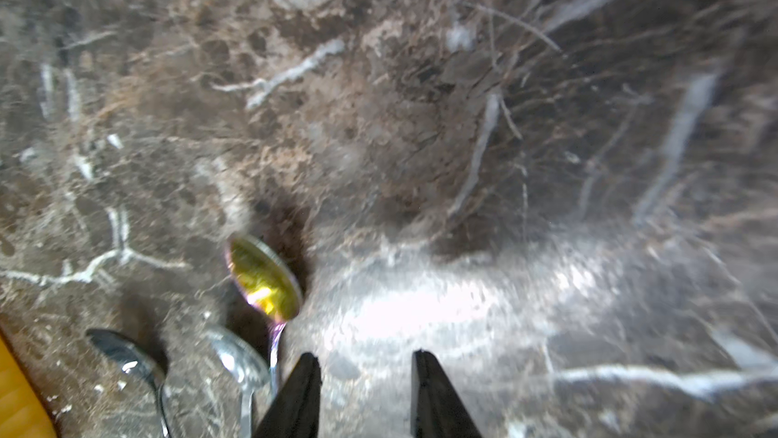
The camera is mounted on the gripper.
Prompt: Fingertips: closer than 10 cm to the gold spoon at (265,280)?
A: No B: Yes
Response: B

